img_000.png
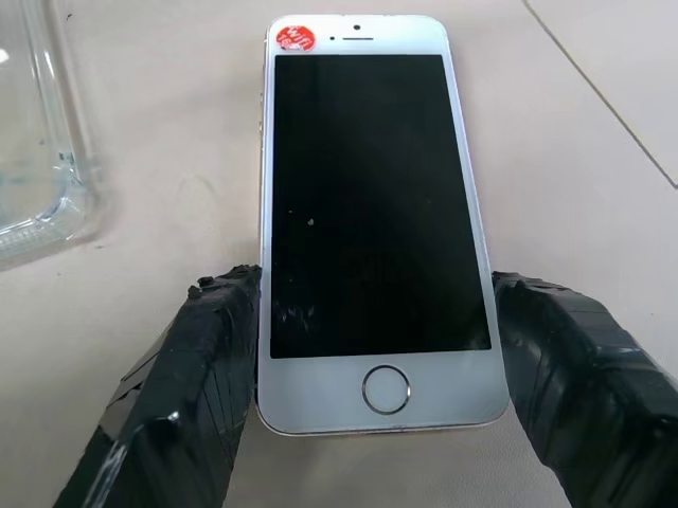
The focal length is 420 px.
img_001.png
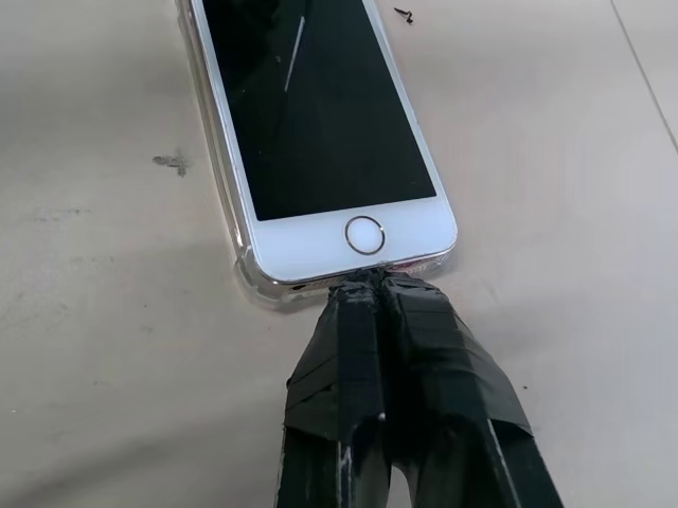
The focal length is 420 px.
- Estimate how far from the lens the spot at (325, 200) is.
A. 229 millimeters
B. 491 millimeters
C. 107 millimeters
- C.
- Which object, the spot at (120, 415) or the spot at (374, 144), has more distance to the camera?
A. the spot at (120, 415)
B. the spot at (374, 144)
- B.
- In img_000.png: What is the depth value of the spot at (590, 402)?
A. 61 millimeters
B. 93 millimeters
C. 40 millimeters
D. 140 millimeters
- A.
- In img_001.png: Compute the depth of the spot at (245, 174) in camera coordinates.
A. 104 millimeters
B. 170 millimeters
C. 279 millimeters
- A.
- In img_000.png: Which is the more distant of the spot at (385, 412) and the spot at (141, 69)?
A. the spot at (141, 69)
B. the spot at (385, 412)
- A.
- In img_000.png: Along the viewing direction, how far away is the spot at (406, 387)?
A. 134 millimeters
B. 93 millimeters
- B.
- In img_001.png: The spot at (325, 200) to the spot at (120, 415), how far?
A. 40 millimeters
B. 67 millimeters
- B.
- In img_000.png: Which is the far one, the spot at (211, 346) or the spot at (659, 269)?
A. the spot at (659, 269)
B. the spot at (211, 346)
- A.
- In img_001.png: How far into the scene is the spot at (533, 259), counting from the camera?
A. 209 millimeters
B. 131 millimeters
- B.
